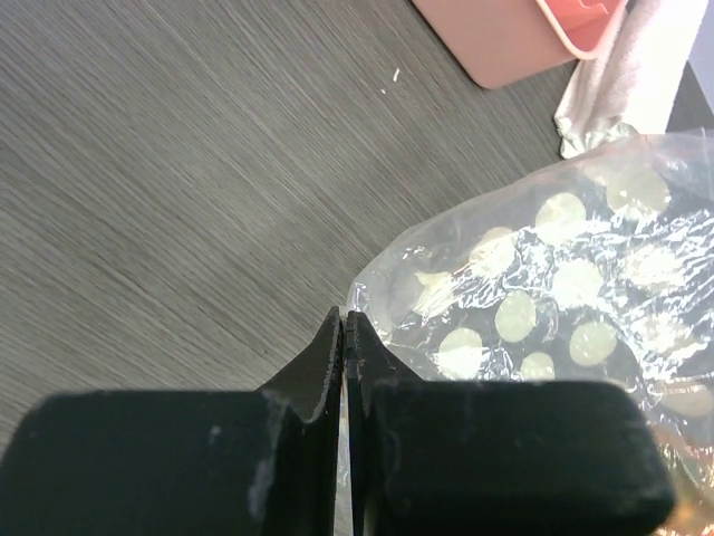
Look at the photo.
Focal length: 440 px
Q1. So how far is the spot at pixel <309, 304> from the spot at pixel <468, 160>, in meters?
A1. about 0.169 meters

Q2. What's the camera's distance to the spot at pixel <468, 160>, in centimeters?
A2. about 33.4 centimeters

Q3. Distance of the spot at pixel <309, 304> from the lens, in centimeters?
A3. about 26.5 centimeters

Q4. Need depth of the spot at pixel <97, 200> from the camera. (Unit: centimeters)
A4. about 21.0 centimeters

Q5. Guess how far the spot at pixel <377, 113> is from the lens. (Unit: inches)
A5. about 11.5 inches

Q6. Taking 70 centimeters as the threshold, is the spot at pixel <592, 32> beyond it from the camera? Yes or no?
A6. no

